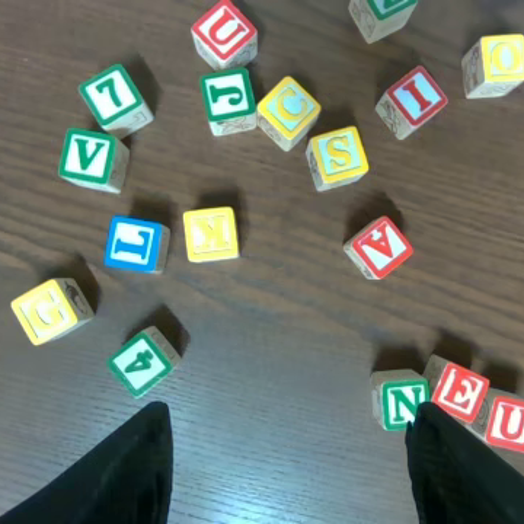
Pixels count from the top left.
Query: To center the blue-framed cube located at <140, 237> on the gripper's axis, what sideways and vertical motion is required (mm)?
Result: 87 left and 39 down
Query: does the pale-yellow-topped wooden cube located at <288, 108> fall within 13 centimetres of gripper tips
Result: nope
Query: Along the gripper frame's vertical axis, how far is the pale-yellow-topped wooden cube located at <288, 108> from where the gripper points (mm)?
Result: 29 up
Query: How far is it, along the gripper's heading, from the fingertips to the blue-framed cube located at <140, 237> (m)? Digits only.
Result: 0.188
